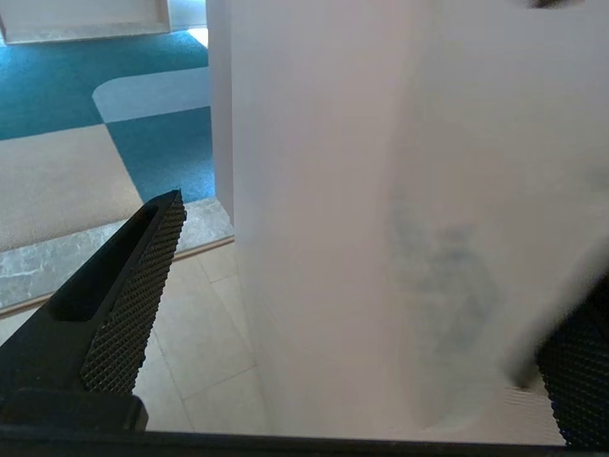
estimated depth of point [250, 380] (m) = 1.0
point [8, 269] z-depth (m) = 1.2
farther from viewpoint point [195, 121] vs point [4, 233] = point [195, 121]
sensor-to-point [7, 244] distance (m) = 1.3
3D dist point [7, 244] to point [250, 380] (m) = 0.9
